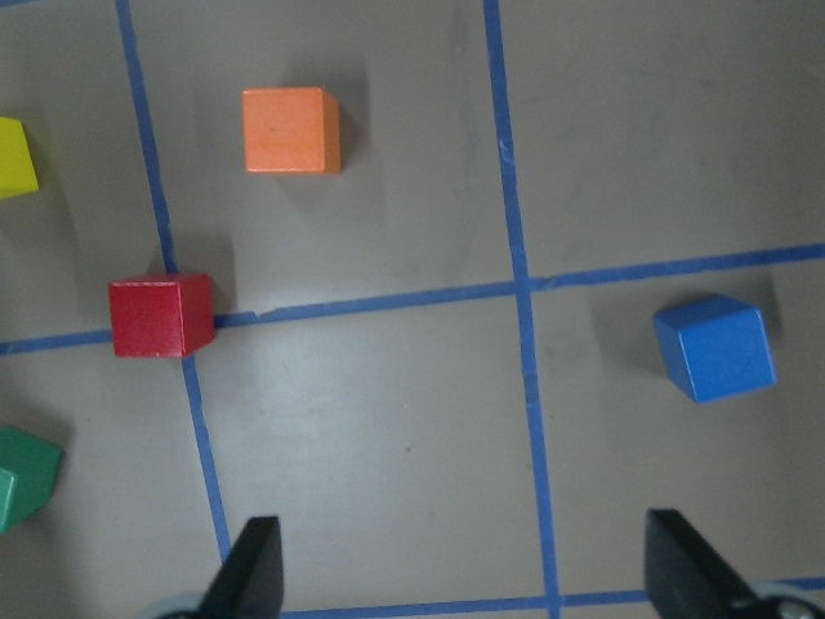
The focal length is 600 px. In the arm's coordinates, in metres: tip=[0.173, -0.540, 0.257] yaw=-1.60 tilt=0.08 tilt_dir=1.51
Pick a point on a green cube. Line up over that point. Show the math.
Green cube: pixel (30, 461)
Spot straight below the gripper: (465, 354)
Offset right in the image ≈ -0.319 m
Offset up in the image ≈ -0.074 m
Image right, in the arm's axes = (cos(yaw), sin(yaw)) = (cos(-1.60), sin(-1.60)) = (-0.029, -1.000)
Image up, in the arm's axes = (-sin(yaw), cos(yaw)) = (1.000, -0.029)
Move = offset right × image right + offset up × image up = -0.319 × (-0.029, -1.000) + (-0.074) × (1.000, -0.029) = (-0.065, 0.321) m
Target = tip + move = (0.173, -0.540) + (-0.065, 0.321) = (0.108, -0.219) m
Length of the move = √((-0.065)² + 0.321²) = 0.328 m
Already lined up (within 0.02 m)? 0.328 ≥ 0.02, so no
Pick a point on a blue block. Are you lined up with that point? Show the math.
Blue block: pixel (714, 347)
Spot straight below the gripper: (465, 354)
Offset right in the image ≈ 0.150 m
Offset up in the image ≈ 0.013 m
Image right, in the arm's axes = (cos(yaw), sin(yaw)) = (cos(-1.60), sin(-1.60)) = (-0.029, -1.000)
Image up, in the arm's axes = (-sin(yaw), cos(yaw)) = (1.000, -0.029)
Move = offset right × image right + offset up × image up = 0.150 × (-0.029, -1.000) + 0.013 × (1.000, -0.029) = (0.009, -0.150) m
Target = tip + move = (0.173, -0.540) + (0.009, -0.150) = (0.182, -0.690) m
Length of the move = √(0.009² + (-0.150)²) = 0.150 m
Lined up (within 0.02 m)? 0.150 ≥ 0.02, so no
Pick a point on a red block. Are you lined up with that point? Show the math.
Red block: pixel (161, 312)
Spot straight below the gripper: (465, 354)
Offset right in the image ≈ -0.193 m
Offset up in the image ≈ 0.037 m
Image right, in the arm's axes = (cos(yaw), sin(yaw)) = (cos(-1.60), sin(-1.60)) = (-0.029, -1.000)
Image up, in the arm's axes = (-sin(yaw), cos(yaw)) = (1.000, -0.029)
Move = offset right × image right + offset up × image up = -0.193 × (-0.029, -1.000) + 0.037 × (1.000, -0.029) = (0.043, 0.192) m
Target = tip + move = (0.173, -0.540) + (0.043, 0.192) = (0.216, -0.348) m
Length of the move = √(0.043² + 0.192²) = 0.197 m
Lined up (within 0.02 m)? 0.197 ≥ 0.02, so no
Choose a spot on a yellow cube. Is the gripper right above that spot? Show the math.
Yellow cube: pixel (18, 179)
Spot straight below the gripper: (465, 354)
Offset right in the image ≈ -0.302 m
Offset up in the image ≈ 0.127 m
Image right, in the arm's axes = (cos(yaw), sin(yaw)) = (cos(-1.60), sin(-1.60)) = (-0.029, -1.000)
Image up, in the arm's axes = (-sin(yaw), cos(yaw)) = (1.000, -0.029)
Move = offset right × image right + offset up × image up = -0.302 × (-0.029, -1.000) + 0.127 × (1.000, -0.029) = (0.136, 0.298) m
Target = tip + move = (0.173, -0.540) + (0.136, 0.298) = (0.309, -0.242) m
Length of the move = √(0.136² + 0.298²) = 0.328 m
Lined up (within 0.02 m)? 0.328 ≥ 0.02, so no
